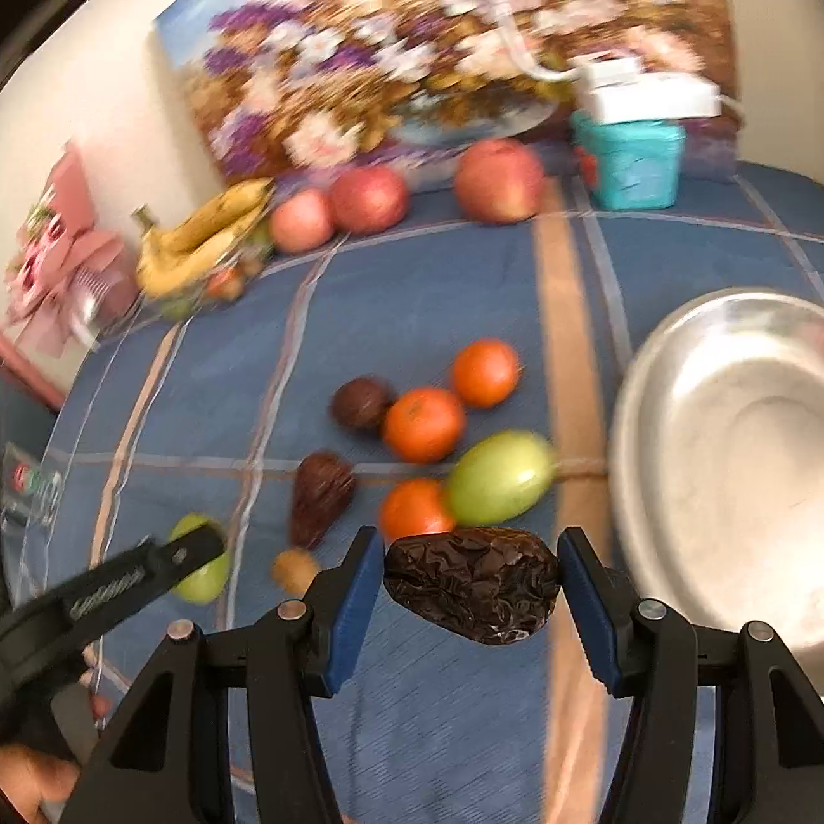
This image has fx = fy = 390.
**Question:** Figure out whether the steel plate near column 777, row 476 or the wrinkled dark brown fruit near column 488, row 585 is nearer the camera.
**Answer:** wrinkled dark brown fruit

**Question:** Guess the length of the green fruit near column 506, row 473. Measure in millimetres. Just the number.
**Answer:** 50

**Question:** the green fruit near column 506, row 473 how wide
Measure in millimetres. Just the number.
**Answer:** 36

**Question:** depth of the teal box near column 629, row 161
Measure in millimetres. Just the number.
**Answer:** 228

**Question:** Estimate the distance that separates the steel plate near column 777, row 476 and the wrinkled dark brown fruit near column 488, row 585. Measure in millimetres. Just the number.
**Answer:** 171

